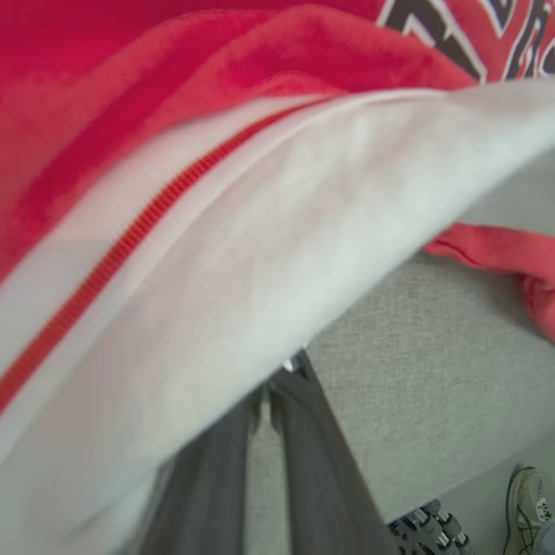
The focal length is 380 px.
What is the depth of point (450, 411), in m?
0.157
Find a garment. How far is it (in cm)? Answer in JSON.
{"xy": [11, 240], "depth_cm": 7.3}
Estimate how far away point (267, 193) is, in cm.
7.9
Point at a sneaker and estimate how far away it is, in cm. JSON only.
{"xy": [528, 513], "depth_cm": 83.9}
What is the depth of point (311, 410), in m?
0.072
